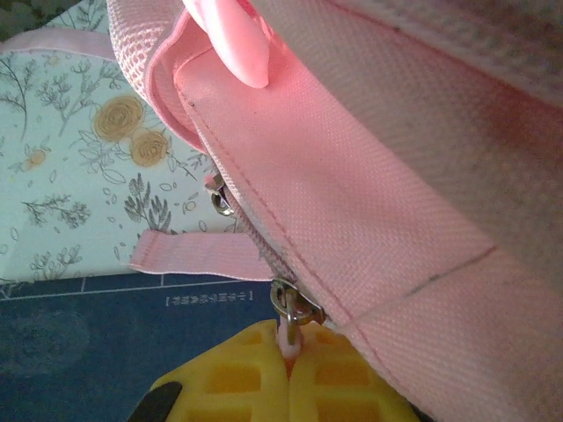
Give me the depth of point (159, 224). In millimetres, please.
214 millimetres
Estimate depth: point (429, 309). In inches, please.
2.4 inches
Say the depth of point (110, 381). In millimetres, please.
174 millimetres
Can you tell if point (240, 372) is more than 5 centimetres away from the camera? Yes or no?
Yes
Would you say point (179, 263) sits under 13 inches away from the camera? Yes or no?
Yes
